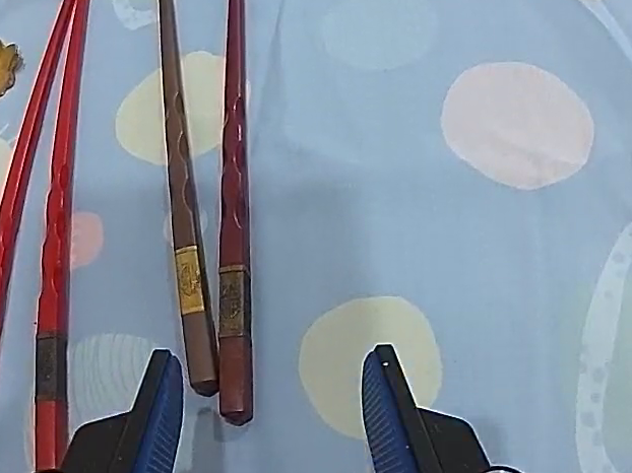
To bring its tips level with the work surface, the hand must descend 19 millimetres.
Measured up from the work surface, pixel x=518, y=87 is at 0 millimetres.
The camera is 146 millimetres above the work surface.
